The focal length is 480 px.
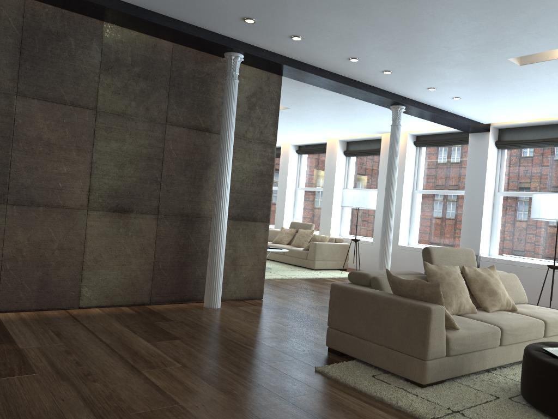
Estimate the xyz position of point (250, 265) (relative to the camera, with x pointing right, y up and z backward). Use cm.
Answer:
(-36, -71, -612)

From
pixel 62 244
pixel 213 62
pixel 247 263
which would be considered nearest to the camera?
pixel 62 244

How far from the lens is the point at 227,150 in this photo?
5475mm

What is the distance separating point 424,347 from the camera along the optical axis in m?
3.34

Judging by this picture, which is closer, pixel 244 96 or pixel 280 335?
pixel 280 335

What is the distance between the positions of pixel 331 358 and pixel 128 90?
3359 mm

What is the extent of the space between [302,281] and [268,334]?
3.73 metres

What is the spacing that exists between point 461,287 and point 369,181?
23.4 ft

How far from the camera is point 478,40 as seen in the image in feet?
15.6

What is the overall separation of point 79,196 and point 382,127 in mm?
6449

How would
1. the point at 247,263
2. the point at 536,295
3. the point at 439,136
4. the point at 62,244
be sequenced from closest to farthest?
the point at 62,244
the point at 247,263
the point at 536,295
the point at 439,136

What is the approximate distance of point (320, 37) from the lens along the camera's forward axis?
5.04 meters

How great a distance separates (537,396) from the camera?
3087mm

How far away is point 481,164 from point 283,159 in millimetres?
5854

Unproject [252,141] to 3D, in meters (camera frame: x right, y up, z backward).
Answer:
(-0.33, 0.85, -6.04)

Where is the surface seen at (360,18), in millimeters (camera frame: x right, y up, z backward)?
(753, 1766, -4468)

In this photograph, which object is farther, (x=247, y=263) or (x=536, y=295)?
(x=536, y=295)

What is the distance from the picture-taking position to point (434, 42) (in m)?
4.90

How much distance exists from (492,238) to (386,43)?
5.14 meters

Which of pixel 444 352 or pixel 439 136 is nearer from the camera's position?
pixel 444 352

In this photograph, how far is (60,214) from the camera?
4.71 metres

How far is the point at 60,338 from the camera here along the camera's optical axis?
3.83 m

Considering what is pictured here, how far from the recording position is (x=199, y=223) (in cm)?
564
